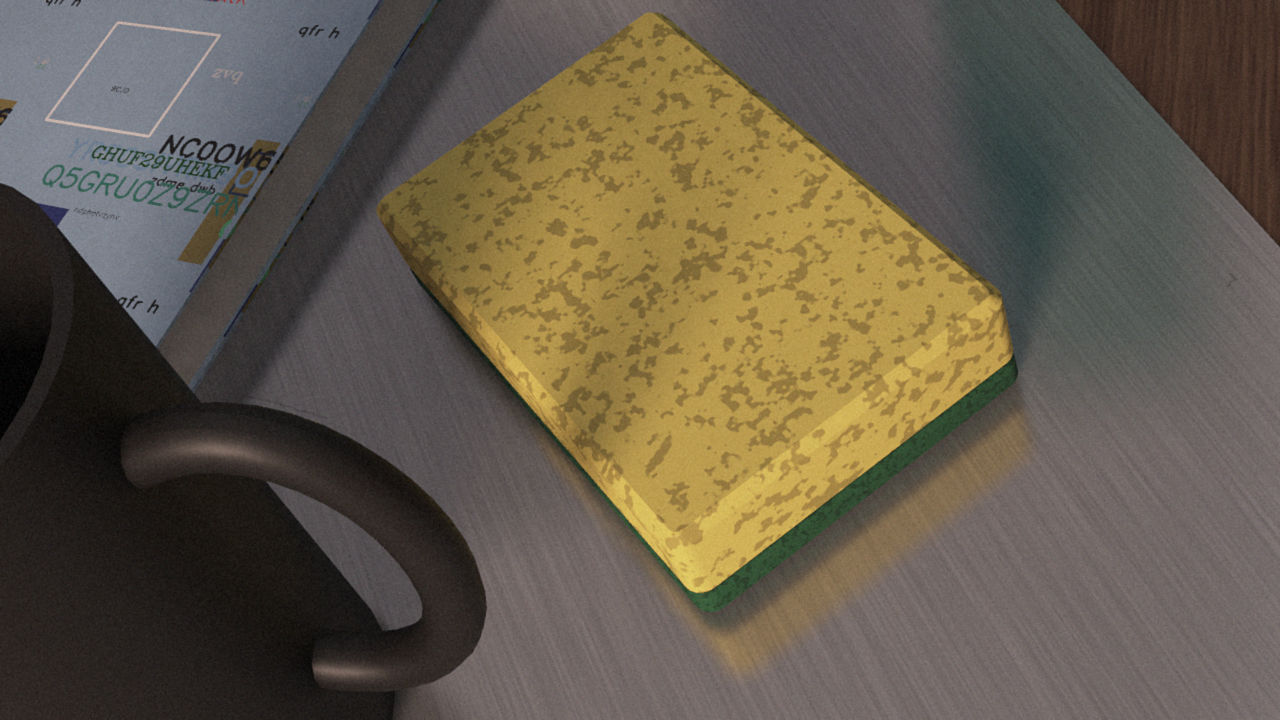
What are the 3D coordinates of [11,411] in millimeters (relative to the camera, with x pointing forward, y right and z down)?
(315, -107, 9)

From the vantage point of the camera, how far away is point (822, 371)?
0.32 m

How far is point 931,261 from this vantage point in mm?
324

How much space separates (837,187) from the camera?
34.0cm

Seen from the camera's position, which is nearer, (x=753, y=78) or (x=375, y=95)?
(x=753, y=78)

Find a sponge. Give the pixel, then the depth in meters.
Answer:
(700,303), 0.333 meters

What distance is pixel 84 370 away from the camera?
24.7 centimetres

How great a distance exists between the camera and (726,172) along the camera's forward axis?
35.0cm

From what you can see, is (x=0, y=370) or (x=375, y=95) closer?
(x=0, y=370)

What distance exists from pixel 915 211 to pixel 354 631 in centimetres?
13.6

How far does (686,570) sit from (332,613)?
6.0cm

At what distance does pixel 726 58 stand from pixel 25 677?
0.703ft

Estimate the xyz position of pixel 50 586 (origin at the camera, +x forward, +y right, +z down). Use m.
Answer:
(0.247, -0.079, 0.030)

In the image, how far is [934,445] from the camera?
0.33m

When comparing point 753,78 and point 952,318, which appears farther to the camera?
point 753,78

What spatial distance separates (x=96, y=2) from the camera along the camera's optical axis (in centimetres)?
45.5

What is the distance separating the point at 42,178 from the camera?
42.1 centimetres
